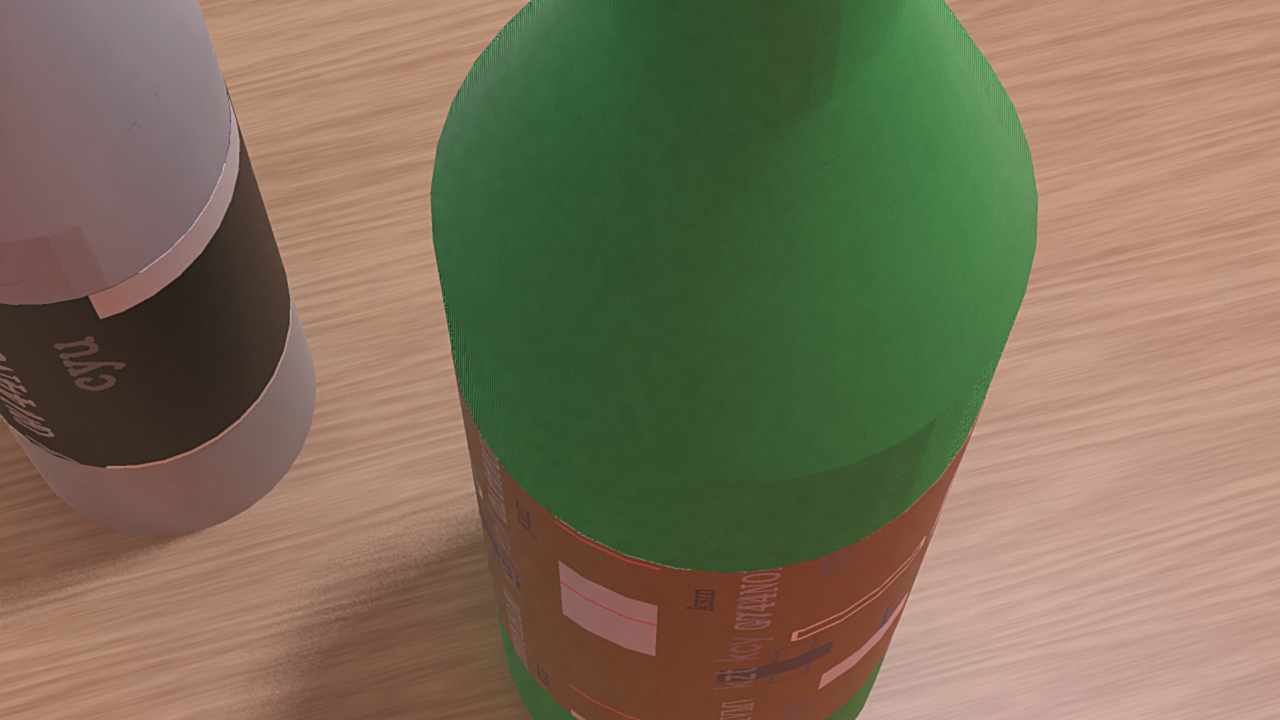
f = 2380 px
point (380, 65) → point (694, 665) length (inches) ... 7.9
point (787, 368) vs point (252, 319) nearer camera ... point (787, 368)
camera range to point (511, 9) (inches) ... 20.5
